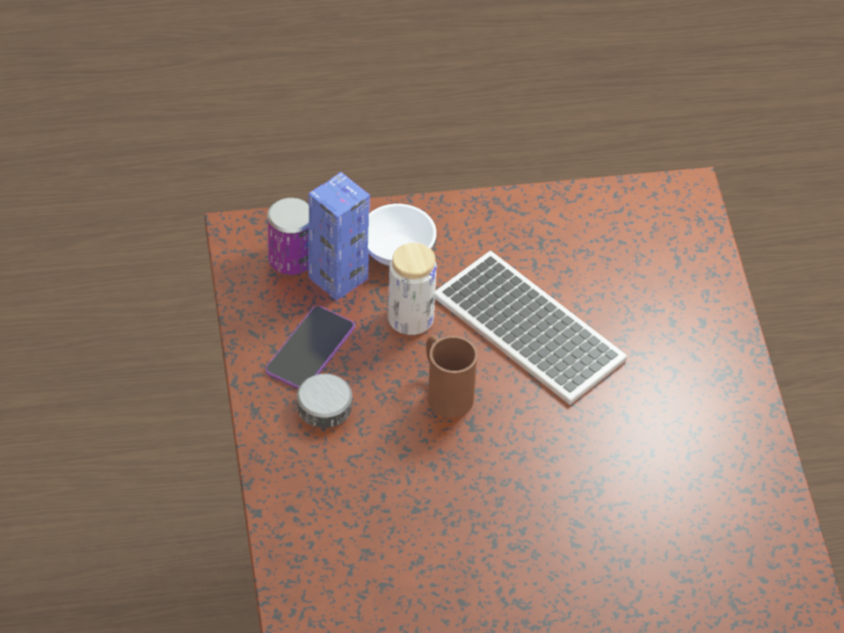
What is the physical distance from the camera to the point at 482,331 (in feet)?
14.40

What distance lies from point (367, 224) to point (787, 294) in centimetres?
145.9

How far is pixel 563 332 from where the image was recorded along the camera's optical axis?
4386mm

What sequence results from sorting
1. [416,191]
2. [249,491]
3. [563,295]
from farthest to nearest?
[416,191] > [563,295] > [249,491]

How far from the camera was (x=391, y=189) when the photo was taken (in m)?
5.72

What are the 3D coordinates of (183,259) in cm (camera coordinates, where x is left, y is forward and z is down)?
(47.8, 557.6, -11.4)

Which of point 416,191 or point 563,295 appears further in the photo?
point 416,191

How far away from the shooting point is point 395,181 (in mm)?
5731

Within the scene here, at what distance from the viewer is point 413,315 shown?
435.2cm

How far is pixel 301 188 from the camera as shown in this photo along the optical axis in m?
5.71

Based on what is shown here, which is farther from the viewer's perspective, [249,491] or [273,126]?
[273,126]

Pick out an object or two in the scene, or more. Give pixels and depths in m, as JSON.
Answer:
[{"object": "keyboard", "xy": [530, 327], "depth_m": 4.392}, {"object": "box", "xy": [338, 236], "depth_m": 4.320}]

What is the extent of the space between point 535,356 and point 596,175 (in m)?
1.46

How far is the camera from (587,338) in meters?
4.38

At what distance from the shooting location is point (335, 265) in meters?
4.37

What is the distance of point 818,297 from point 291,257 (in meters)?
1.51

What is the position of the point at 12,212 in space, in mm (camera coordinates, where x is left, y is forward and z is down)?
(830, 5644, -211)

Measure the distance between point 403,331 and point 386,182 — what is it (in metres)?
1.38
